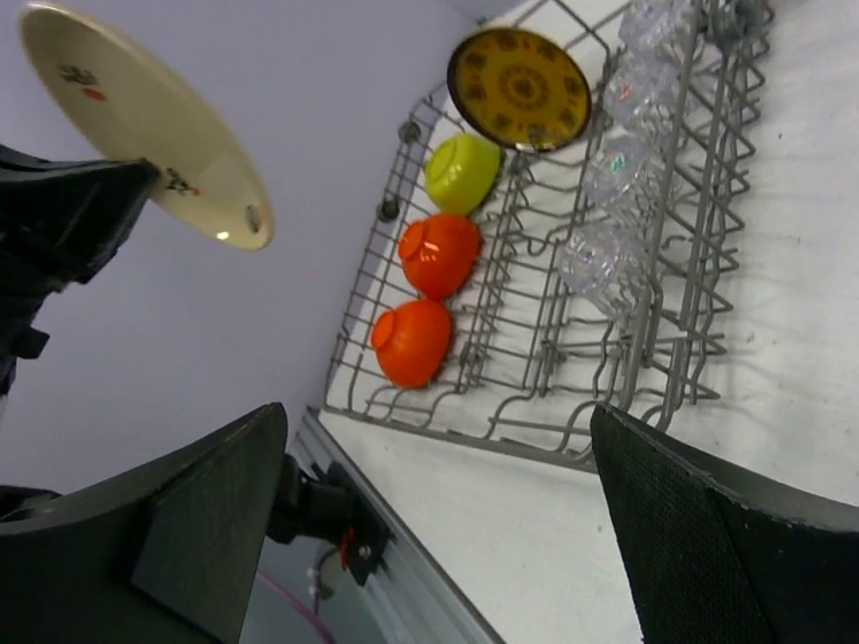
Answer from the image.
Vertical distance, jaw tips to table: 23.0 cm.
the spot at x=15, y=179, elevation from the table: 39.3 cm.
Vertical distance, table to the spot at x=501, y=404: 0.0 cm.
